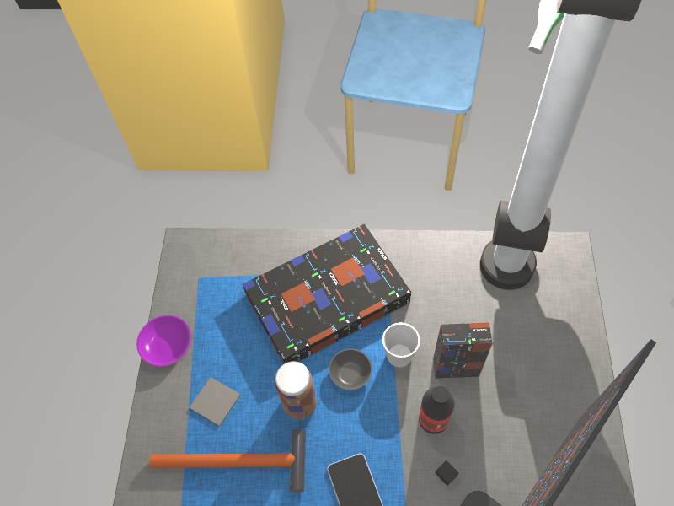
Estimate depth: pixel (258, 368).
1: 1.4 meters
2: 0.9 meters
1: 1.4 meters
Estimate depth: the box at (326, 294).
1: 2.9 meters
2: 1.4 meters
2: 1.4 meters
Estimate depth: the jar at (296, 390).
1: 0.3 meters
2: 0.6 meters
3: 1.2 meters
3: 1.2 meters
